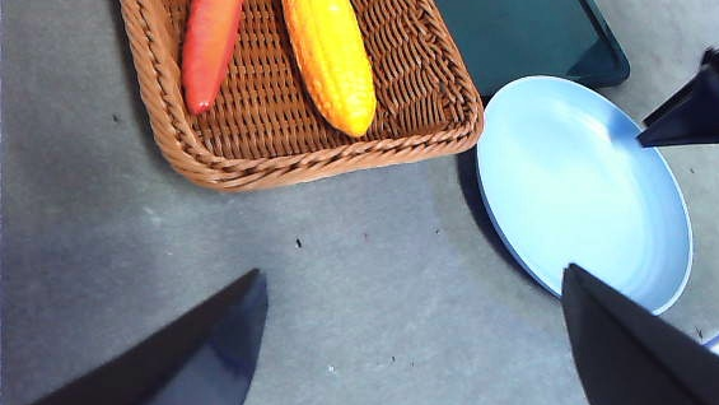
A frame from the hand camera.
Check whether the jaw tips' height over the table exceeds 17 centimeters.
Yes
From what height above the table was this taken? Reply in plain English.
The camera is 32.0 centimeters above the table.
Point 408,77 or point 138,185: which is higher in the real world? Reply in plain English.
The one that's higher is point 408,77.
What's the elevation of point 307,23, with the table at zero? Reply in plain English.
Point 307,23 is 5.1 centimeters above the table.
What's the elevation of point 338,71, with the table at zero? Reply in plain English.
Relative to the table, the height of point 338,71 is 5.4 centimeters.
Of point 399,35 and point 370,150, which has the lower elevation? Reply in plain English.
Of point 399,35 and point 370,150, point 399,35 is lower.
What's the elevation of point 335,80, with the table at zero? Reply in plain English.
Relative to the table, the height of point 335,80 is 5.1 centimeters.
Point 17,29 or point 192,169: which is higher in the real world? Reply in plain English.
The one that's higher is point 192,169.
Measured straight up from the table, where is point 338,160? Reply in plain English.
Point 338,160 is 6.3 centimeters above the table.
